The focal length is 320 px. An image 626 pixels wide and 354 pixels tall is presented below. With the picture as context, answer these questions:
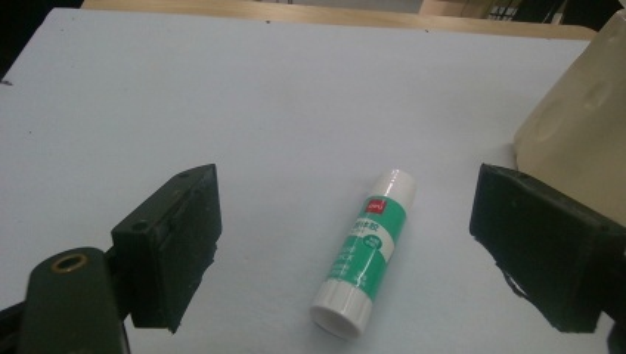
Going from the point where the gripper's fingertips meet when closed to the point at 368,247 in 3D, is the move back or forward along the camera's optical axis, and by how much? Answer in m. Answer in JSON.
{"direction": "forward", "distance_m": 0.042}

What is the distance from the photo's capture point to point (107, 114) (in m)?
0.22

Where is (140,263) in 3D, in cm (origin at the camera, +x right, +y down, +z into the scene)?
(-3.3, 1.7, 6.2)

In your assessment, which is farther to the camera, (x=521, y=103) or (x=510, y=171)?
(x=521, y=103)

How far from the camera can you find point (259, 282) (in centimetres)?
15.9

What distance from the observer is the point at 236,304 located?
0.15 meters

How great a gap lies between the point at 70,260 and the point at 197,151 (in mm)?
156

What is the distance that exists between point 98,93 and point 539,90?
16.62 inches

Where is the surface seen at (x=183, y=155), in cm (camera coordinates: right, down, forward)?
(-8.2, -1.3, 20.6)

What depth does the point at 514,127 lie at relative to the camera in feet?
0.95

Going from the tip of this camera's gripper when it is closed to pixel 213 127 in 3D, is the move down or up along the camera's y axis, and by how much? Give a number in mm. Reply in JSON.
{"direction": "up", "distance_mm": 41}

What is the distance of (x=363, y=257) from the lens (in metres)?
0.15

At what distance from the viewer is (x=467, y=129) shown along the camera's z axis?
276 mm

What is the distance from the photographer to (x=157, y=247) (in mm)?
62

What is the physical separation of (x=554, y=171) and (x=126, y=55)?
0.34m

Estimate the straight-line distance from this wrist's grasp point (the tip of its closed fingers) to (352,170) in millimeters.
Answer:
111

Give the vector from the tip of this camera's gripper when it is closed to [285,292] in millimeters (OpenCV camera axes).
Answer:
(-23, 51, 46)

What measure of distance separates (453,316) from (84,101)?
27.3cm

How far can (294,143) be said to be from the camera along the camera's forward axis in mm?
229

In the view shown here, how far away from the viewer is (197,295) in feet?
0.49

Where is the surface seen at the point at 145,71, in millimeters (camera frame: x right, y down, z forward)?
(-135, -85, 258)

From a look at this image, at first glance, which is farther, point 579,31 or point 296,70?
point 579,31

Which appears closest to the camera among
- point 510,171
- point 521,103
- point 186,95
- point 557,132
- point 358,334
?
point 510,171

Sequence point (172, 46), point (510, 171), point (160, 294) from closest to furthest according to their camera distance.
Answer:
point (160, 294) → point (510, 171) → point (172, 46)

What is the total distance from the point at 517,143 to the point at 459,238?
111 mm

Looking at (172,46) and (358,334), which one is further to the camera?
(172,46)

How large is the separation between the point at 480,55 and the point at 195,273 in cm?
41.7
